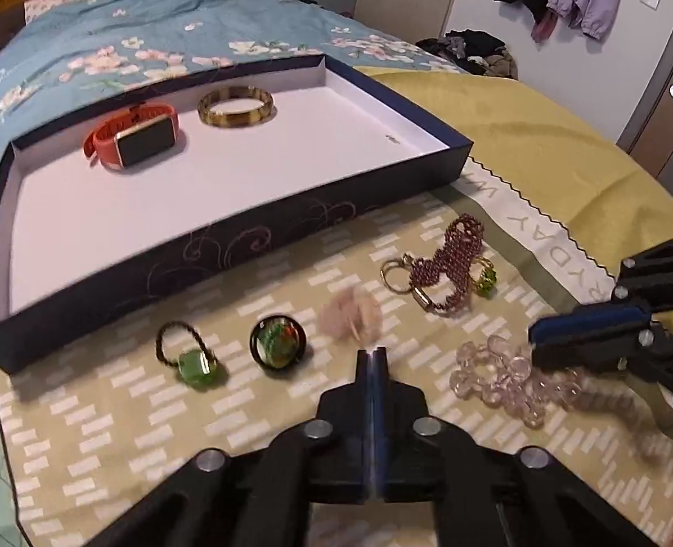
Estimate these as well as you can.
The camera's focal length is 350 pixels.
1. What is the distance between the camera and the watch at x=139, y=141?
Roughly 18.6 cm from the viewpoint.
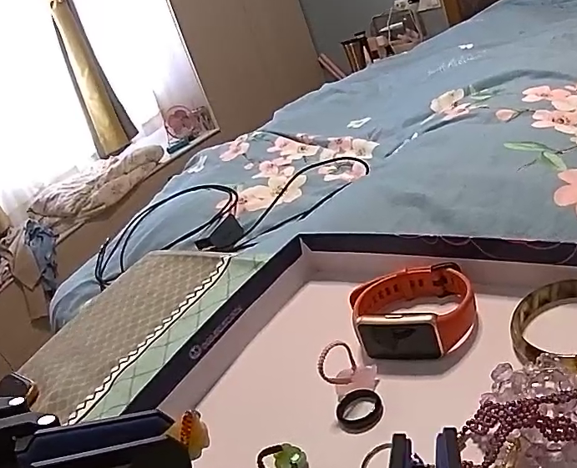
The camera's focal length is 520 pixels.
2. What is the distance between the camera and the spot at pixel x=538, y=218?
Roughly 42.5 cm from the viewpoint.
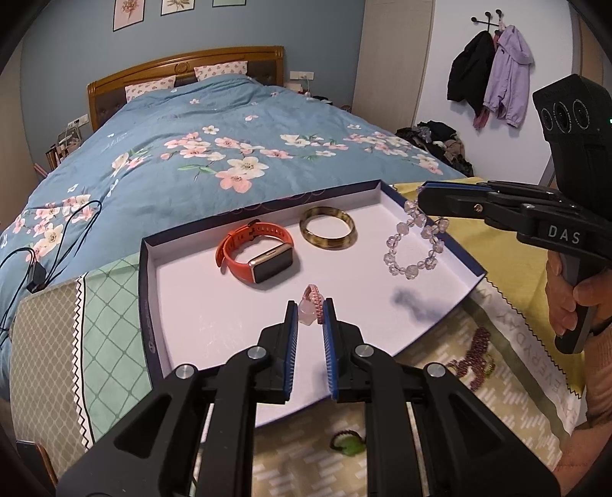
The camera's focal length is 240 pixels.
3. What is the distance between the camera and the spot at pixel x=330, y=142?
Roughly 74.6 cm from the viewpoint.
